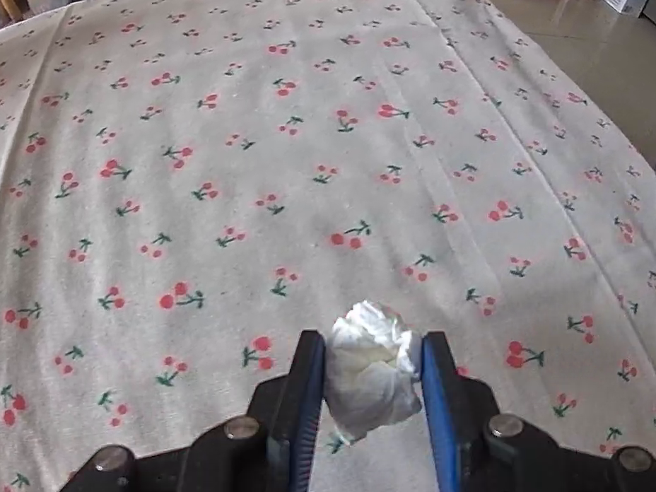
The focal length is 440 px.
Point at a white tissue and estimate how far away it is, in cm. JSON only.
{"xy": [372, 348], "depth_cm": 11.3}
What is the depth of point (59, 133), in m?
0.203
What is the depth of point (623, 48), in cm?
110.9
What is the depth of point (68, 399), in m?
0.132
